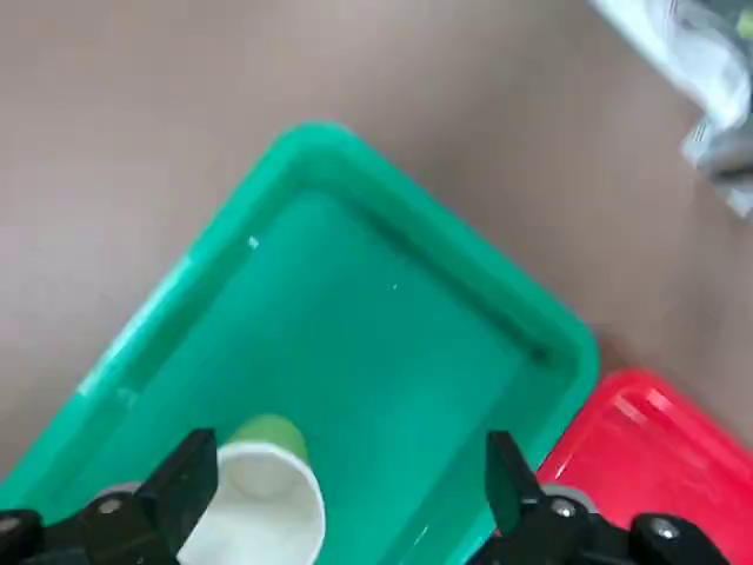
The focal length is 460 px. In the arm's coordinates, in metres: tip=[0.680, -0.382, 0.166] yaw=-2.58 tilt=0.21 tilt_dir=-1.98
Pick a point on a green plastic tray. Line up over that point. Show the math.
Green plastic tray: pixel (335, 305)
Where the gripper would land: (330, 360)
Gap right in the image ≈ 0.004 m
Gap up in the image ≈ 0.038 m
Image right, in the arm's axes = (cos(yaw), sin(yaw)) = (cos(-2.58), sin(-2.58)) = (-0.846, -0.533)
Image up, in the arm's axes = (-sin(yaw), cos(yaw)) = (0.533, -0.846)
Move = gap right × image right + gap up × image up = 0.004 × (-0.846, -0.533) + 0.038 × (0.533, -0.846) = (0.017, -0.034) m
Goal = tip + move = (0.680, -0.382) + (0.017, -0.034) = (0.697, -0.416) m
Length of the move = √(0.017² + (-0.034)²) = 0.038 m
Lined up already (within 0.02 m)? 0.038 ≥ 0.02, so no
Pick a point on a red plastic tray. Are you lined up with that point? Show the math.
Red plastic tray: pixel (639, 450)
Where the gripper would land: (330, 360)
Gap right in the image ≈ 0.231 m
Gap up in the image ≈ -0.074 m
Image right, in the arm's axes = (cos(yaw), sin(yaw)) = (cos(-2.58), sin(-2.58)) = (-0.846, -0.533)
Image up, in the arm's axes = (-sin(yaw), cos(yaw)) = (0.533, -0.846)
Move = gap right × image right + gap up × image up = 0.231 × (-0.846, -0.533) + (-0.074) × (0.533, -0.846) = (-0.235, -0.061) m
Goal = tip + move = (0.680, -0.382) + (-0.235, -0.061) = (0.445, -0.443) m
Length of the move = √((-0.235)² + (-0.061)²) = 0.243 m
Lined up (within 0.02 m)? 0.243 ≥ 0.02, so no
